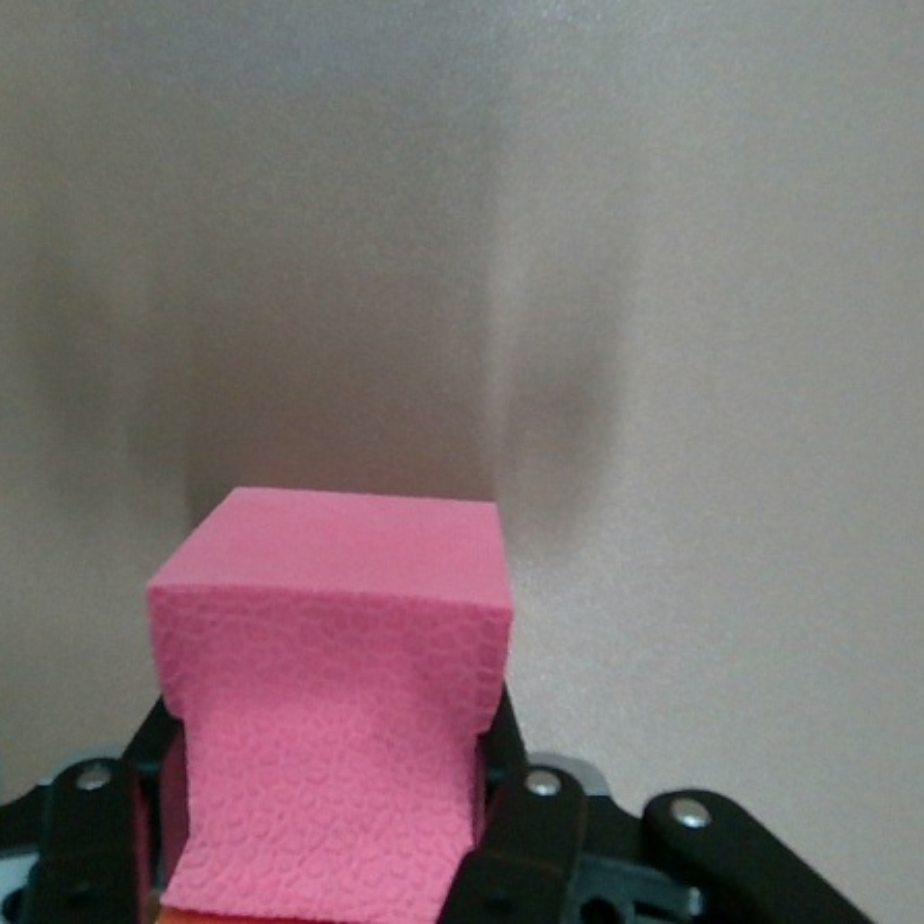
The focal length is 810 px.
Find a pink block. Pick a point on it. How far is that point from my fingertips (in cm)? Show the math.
Where the fingertips would meet: at (339, 739), depth ≈ 16.4 cm
Pink block: at (330, 624), depth ≈ 12.4 cm
Ahead = object depth - fingertip depth = 12.4 - 16.4 = -4.0 cm
Right of the fingertips ≈ 0.1 cm
Down from the fingertips ≈ -3.3 cm
Straight-line distance = sqrt(ahead^2 + right^2 + down^2) = sqrt((-4.0)^2 + 0.1^2 + (-3.3)^2) = 5.2 cm
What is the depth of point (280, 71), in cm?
16.6
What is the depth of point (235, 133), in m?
0.169
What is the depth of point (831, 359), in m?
0.172
